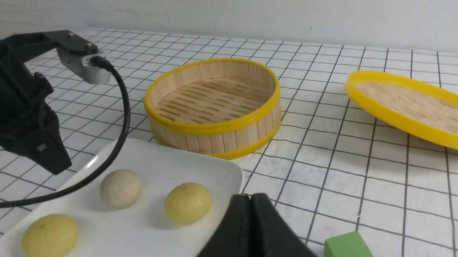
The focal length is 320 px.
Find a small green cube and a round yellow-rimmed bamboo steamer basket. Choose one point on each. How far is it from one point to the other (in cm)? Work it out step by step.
Small green cube: at (347, 244), depth ≈ 31.9 cm
Round yellow-rimmed bamboo steamer basket: at (215, 107), depth ≈ 54.8 cm
Difference across the image ≈ 21.0 cm
Depth difference = 54.8 - 31.9 = 22.9 cm
Straight-line distance = √(difference across the image² + depth difference²) = √(21.0² + 22.9²) = 31.1 cm
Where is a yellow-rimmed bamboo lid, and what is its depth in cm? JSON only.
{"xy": [404, 104], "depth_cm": 51.7}
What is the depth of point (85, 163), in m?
0.526
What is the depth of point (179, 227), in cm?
38.9
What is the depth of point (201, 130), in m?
0.453
